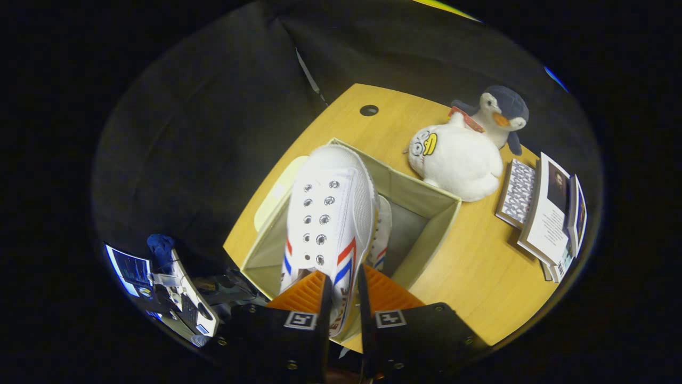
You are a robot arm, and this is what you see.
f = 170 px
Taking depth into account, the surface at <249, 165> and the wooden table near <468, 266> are 98.7 centimeters apart.
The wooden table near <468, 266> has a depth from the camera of 26.9 centimeters.
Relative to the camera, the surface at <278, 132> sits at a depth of 80.4 centimeters.
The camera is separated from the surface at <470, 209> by 30.6 centimeters.
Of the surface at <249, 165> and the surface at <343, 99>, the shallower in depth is the surface at <343, 99>.
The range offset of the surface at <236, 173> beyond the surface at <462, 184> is 50.1 centimeters.
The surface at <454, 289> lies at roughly 26.1 centimeters from the camera.
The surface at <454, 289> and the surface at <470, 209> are 19.9 centimeters apart.
